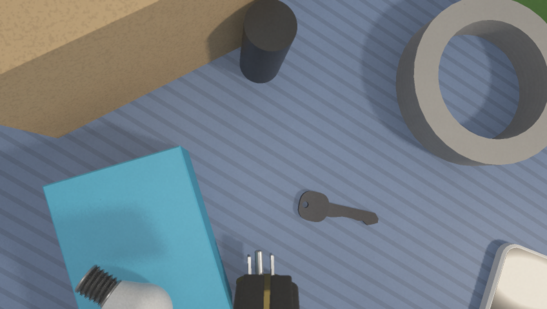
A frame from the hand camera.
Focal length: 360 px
Seen from the camera, the box located at (141,229) lies at a depth of 7.0 inches.
The camera's distance to the bulb located at (121,292) comes out to 6.2 inches.
Measured from the camera, the key located at (328,209) is 9.0 inches away.
The depth of the cylinder located at (266,39) is 6.8 inches.
Between the spot at pixel (214,136) and the spot at pixel (178,280), the one closer to the camera is the spot at pixel (178,280).
Measured in 3D, the distance from the box located at (141,229) to the spot at pixel (67,255) is 1.4 inches.
The depth of the spot at pixel (2,215) is 8.2 inches.
The spot at pixel (69,306) lies at roughly 8.3 inches from the camera.
